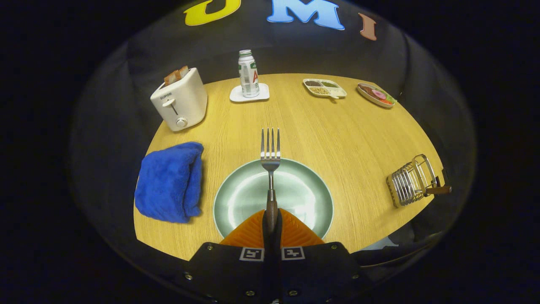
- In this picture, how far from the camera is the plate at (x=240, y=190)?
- The camera is 22.7 cm from the plate at (x=240, y=190).
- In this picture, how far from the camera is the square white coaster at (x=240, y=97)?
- The camera is 41.4 cm from the square white coaster at (x=240, y=97).
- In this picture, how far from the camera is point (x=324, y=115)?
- The camera is 37.0 cm from point (x=324, y=115).
